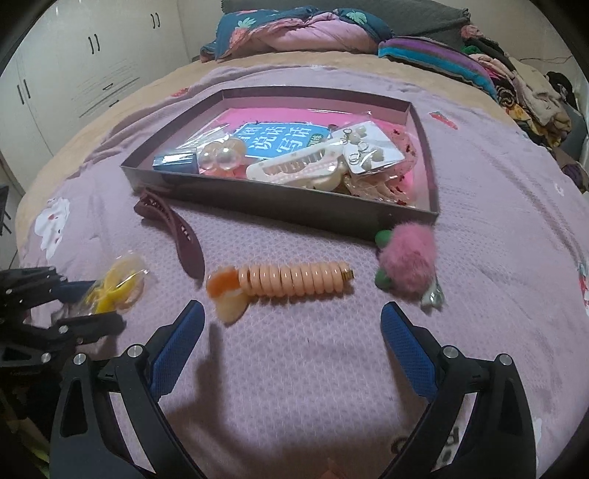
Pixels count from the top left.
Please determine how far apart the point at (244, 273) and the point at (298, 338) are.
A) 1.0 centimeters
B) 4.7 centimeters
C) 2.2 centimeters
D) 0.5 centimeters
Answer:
B) 4.7 centimeters
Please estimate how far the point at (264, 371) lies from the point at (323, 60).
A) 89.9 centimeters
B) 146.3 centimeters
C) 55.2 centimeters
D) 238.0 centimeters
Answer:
A) 89.9 centimeters
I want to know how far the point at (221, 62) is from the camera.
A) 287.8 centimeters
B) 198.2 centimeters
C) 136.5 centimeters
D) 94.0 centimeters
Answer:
D) 94.0 centimeters
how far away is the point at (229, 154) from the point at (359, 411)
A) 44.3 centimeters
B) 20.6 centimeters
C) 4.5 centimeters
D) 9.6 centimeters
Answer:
B) 20.6 centimeters
